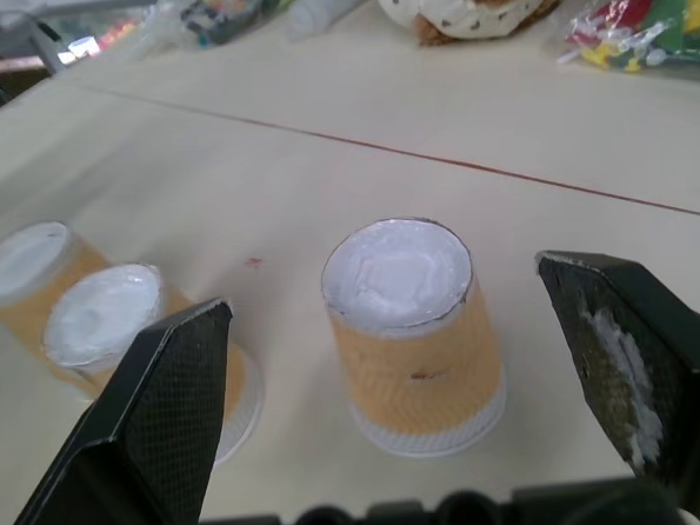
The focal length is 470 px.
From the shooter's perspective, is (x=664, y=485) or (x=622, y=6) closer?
(x=664, y=485)

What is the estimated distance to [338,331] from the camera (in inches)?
6.42

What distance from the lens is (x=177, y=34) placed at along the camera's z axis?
0.614 metres

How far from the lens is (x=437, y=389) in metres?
0.162

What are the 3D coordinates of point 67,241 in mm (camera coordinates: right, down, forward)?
(-135, -10, 219)

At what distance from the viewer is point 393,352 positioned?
5.97 inches

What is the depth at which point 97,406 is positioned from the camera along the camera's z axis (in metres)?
0.062

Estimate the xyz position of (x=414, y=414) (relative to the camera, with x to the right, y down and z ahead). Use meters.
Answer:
(0.024, 0.056, 0.172)

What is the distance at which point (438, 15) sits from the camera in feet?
1.294

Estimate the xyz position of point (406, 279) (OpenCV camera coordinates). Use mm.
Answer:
(20, 6, 161)

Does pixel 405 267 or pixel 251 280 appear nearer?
pixel 405 267

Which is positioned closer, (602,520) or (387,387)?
(602,520)

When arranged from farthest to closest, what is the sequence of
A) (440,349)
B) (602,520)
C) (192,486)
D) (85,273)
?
(85,273) → (440,349) → (192,486) → (602,520)

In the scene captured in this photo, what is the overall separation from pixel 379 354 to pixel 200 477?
0.283 ft

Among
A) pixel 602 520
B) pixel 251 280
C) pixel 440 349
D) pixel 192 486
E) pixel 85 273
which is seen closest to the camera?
pixel 602 520

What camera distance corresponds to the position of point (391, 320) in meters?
0.151

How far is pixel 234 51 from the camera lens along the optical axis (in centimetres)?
57.2

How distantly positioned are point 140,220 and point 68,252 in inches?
5.76

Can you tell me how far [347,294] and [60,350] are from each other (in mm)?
109

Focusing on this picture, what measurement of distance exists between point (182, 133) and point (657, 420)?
0.462m

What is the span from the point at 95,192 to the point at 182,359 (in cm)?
38.7

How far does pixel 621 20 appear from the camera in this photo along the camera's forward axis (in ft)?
1.119
